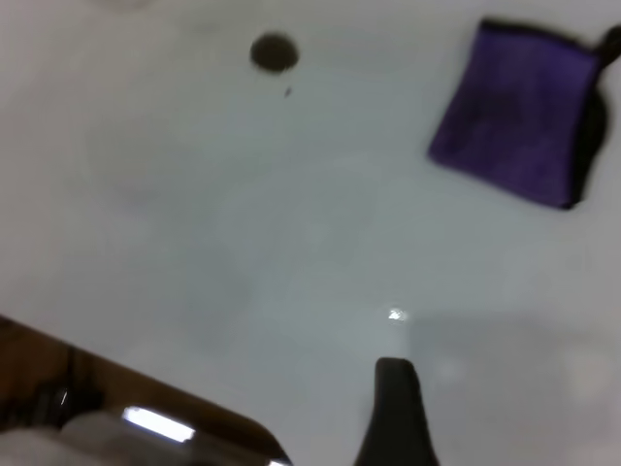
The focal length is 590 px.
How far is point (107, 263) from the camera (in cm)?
46.3
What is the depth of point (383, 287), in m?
0.428
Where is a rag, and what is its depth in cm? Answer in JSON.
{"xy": [520, 112], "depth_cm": 43.1}
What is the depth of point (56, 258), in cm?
47.0
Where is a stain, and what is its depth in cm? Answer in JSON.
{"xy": [274, 53], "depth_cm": 47.4}
